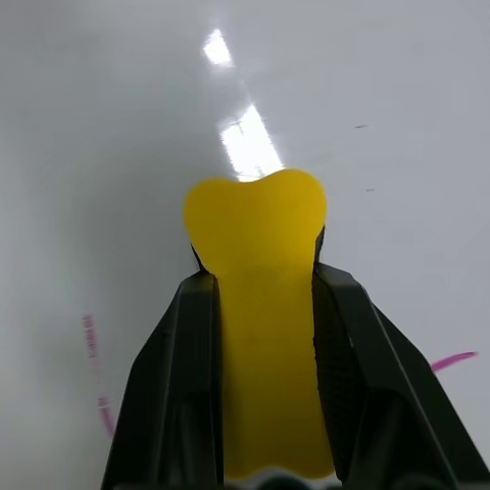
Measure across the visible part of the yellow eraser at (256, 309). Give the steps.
Actual size ≈ 6.3 cm
Opposite edges: (253, 180), (261, 470)
Apparent size = √((261 - 253)² + (470 - 180)²) = 290 px
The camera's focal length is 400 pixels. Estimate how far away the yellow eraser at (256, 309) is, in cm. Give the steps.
Depth = focal length · actual size / apparent size = 400 · 6.3 / 290 = 8.7 cm
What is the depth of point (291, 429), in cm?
8.2
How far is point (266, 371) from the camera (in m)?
0.08
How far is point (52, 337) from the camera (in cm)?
11.4
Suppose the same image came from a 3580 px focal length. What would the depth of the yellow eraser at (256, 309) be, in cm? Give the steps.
Depth = focal length · actual size / apparent size = 3580 · 6.3 / 290 = 77.8 cm
